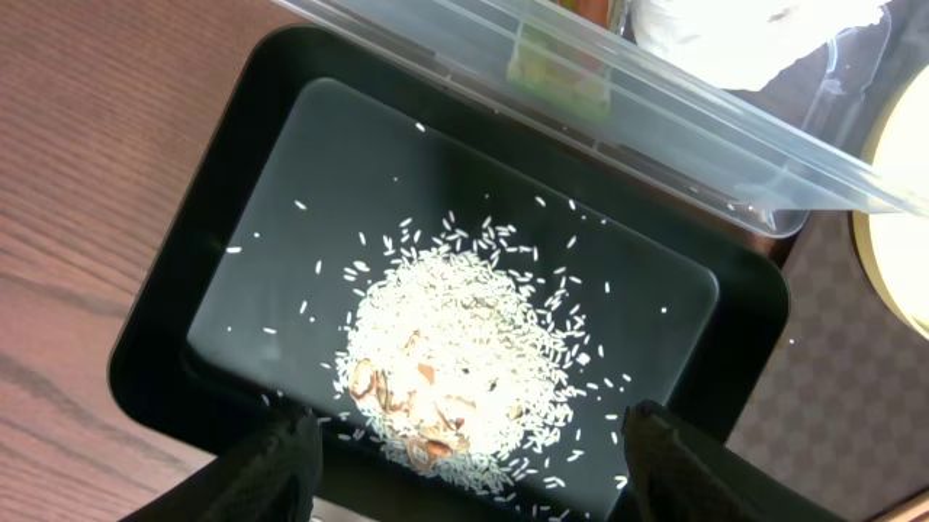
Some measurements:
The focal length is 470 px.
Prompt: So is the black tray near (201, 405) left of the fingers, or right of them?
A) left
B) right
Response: A

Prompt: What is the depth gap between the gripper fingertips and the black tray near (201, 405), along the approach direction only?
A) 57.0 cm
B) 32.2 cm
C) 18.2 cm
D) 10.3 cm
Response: D

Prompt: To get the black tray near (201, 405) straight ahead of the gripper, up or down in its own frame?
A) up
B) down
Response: B

